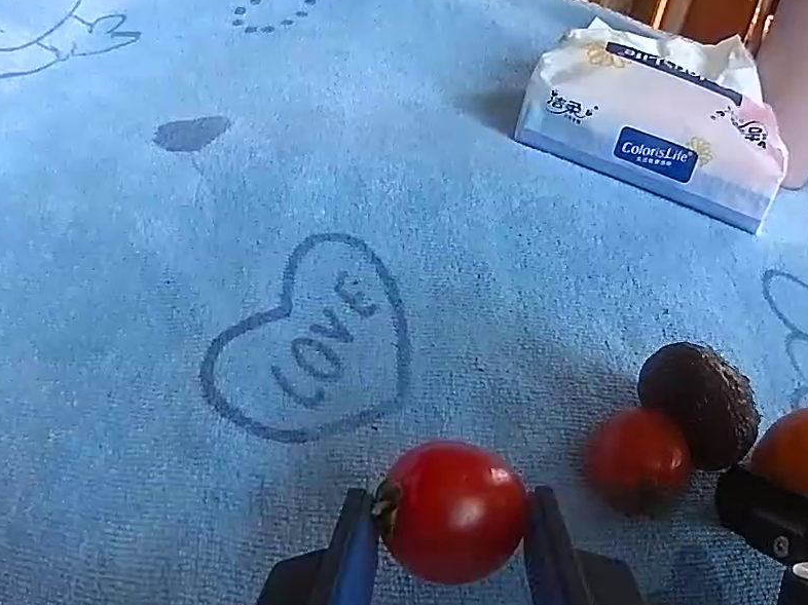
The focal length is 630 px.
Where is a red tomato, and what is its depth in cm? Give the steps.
Pixel: (447, 503)
Opposite edges: (443, 583), (457, 442)
Apparent span = √((457 − 443)² + (583 − 442)²) = 142 px
Real span ≈ 2.7 cm
Depth = focal length × real span ÷ apparent span = 630 × 2.7 ÷ 142 = 12.0 cm
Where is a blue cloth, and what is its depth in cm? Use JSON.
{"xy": [42, 291], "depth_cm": 16.5}
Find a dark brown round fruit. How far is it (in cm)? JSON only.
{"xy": [688, 383], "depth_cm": 15.6}
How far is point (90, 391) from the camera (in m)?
0.147
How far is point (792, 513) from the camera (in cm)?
13.3
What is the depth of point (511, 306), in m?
0.204
